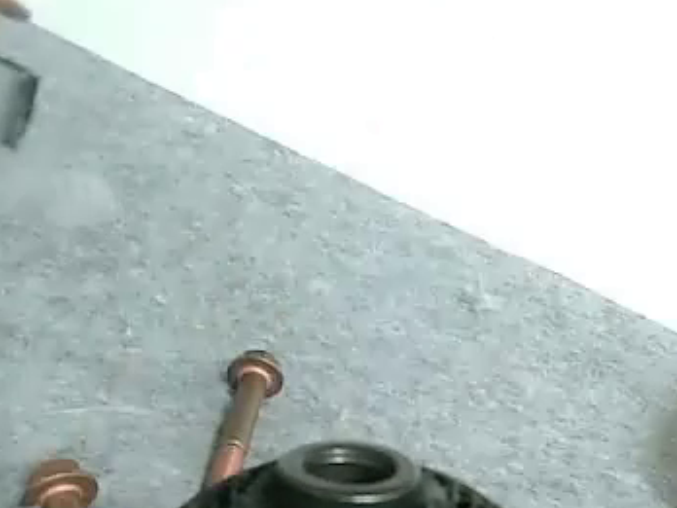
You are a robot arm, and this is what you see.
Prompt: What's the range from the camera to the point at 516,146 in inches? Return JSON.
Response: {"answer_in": 18.8}

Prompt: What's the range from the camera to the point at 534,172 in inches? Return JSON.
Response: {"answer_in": 18.8}

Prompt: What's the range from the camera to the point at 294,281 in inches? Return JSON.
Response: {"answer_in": 15.7}

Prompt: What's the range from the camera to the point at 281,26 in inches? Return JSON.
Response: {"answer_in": 20.2}

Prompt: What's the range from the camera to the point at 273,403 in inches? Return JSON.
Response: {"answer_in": 12.6}

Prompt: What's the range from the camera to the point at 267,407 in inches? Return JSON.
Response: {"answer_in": 12.5}

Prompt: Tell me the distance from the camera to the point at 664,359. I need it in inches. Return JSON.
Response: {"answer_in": 17.1}

